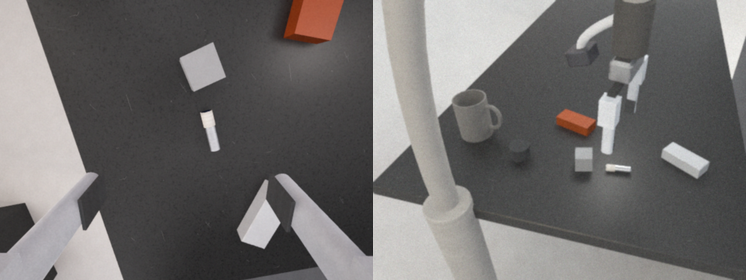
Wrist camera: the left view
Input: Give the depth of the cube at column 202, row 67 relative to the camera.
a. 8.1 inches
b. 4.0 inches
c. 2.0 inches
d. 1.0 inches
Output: a
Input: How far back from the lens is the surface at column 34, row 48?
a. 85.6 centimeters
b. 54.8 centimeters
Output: a
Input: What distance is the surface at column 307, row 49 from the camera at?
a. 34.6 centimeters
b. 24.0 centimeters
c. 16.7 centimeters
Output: b
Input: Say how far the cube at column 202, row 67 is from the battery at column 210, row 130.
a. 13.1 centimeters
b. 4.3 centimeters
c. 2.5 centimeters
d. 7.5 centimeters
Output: d
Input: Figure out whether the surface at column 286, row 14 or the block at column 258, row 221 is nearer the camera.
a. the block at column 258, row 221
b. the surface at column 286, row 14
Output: b
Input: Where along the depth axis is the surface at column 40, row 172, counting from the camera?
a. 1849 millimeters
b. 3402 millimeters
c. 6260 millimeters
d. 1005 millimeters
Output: d
